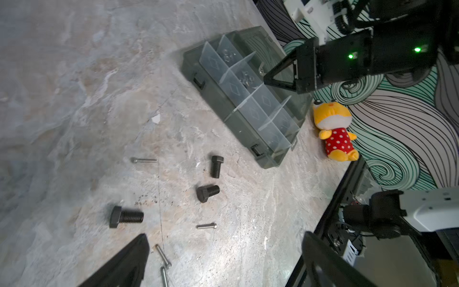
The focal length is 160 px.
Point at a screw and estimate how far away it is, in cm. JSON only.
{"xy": [204, 191], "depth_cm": 28.0}
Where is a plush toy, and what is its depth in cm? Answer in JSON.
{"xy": [332, 115], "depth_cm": 49.5}
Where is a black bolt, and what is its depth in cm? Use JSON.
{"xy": [122, 216], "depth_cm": 22.4}
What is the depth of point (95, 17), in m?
0.312
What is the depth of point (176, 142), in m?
0.309
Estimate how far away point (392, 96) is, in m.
0.519
